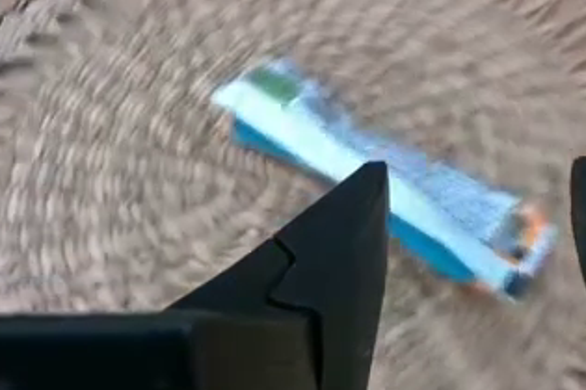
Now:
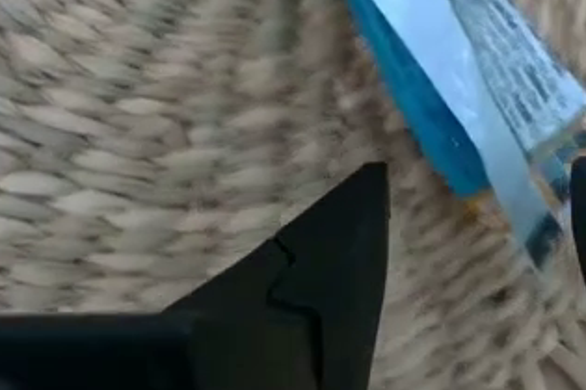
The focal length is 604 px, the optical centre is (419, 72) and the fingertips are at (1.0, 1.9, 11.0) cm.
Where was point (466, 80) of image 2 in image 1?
[431, 218]
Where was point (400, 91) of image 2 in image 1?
[406, 241]
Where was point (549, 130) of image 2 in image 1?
[496, 224]
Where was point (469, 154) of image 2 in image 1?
[450, 255]
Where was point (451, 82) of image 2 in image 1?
[423, 222]
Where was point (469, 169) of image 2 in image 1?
[459, 266]
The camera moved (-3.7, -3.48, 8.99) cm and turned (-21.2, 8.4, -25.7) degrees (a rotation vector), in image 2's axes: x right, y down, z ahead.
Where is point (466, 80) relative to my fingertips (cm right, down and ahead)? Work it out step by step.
Same point in image 1: (431, 218)
Lens distortion: small
With the camera's turn undone = (431, 218) rotated by (21.2, -8.4, 25.7) degrees = (330, -30)
Disparity in x = 330 - 466 = -136 px
Pixels from centre = 330 - 419 = -89 px
Depth = (focal length × move right - pixels from centre × move ahead) / disparity = (604 × (-3.7) - (-89) × 8.99) / (-136) = (-2234.8 - (-800.11)) / (-136) = -1434.69 / (-136) = 10.5 cm
Right of the camera = (x - centre x) × depth / focal length = (466 - 419) × 10.5 / 604 = 0.8 cm
Down from the camera = (y - centre y) × depth / focal length = (80 - 72) × 10.5 / 604 = 0.1 cm
Offset = (right, down, depth) - fingertips = (0.8, 0.1, 10.5) - (1.0, 1.9, 11.0) = (-0.2, -1.8, -0.5) cm
Is that point where the fingertips would close? no
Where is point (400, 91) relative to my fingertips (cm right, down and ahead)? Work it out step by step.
Same point in image 1: (406, 241)
Lens distortion: small
With the camera's turn undone = (406, 241) rotated by (21.2, -8.4, 25.7) degrees = (298, -21)
Disparity in y = -21 - 91 = -112 px
Pixels from centre = -21 - 72 = -93 px
Depth = (focal length × move down - pixels from centre × move ahead) / disparity = (604 × (-3.48) - (-93) × 8.99) / (-112) = (-2101.92 - (-836.07)) / (-112) = -1265.85 / (-112) = 11.3 cm
Right of the camera = (x - centre x) × depth / focal length = (400 - 419) × 11.3 / 604 = -0.4 cm
Down from the camera = (y - centre y) × depth / focal length = (91 - 72) × 11.3 / 604 = 0.4 cm
Offset = (right, down, depth) - fingertips = (-0.4, 0.4, 11.3) - (1.0, 1.9, 11.0) = (-1.4, -1.5, 0.3) cm
Is that point where the fingertips would close? maybe
